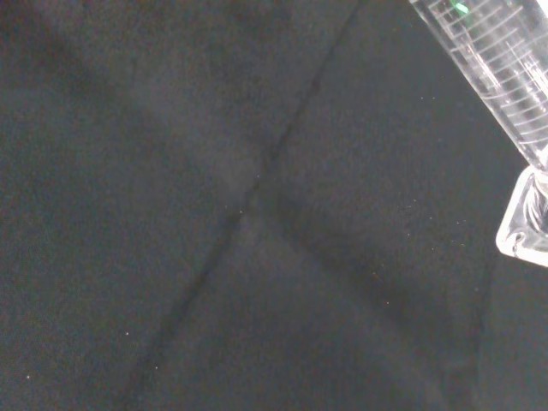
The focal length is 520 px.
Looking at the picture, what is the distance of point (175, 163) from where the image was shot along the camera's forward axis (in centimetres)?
26.9

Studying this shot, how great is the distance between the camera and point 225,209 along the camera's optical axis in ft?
0.925

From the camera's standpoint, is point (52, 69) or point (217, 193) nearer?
point (52, 69)

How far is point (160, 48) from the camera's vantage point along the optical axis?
0.275 metres

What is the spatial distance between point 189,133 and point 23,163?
0.083 meters

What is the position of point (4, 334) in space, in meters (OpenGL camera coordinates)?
(-0.108, -0.051, -0.211)

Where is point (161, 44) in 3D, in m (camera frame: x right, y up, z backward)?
(-0.060, 0.085, -0.275)

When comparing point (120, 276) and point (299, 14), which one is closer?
point (120, 276)

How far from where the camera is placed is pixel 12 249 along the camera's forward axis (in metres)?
0.217

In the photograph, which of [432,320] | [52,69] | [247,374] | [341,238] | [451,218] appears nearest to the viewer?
[52,69]

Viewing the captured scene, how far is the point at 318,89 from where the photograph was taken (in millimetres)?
339

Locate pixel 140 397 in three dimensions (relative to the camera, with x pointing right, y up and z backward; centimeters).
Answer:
(-6.1, -8.7, -23.9)

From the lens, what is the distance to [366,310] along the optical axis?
333mm

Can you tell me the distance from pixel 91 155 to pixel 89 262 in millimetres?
49

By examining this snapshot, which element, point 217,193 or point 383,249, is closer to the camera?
point 217,193

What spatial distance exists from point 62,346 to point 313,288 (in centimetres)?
14.3

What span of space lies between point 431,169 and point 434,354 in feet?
0.446

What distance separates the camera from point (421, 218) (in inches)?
15.01

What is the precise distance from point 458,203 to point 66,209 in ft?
0.969

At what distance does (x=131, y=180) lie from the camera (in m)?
0.253

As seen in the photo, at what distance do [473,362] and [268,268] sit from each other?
0.639 feet

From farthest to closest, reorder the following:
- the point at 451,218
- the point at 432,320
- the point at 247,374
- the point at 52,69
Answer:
1. the point at 451,218
2. the point at 432,320
3. the point at 247,374
4. the point at 52,69

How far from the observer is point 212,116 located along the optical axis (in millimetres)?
287
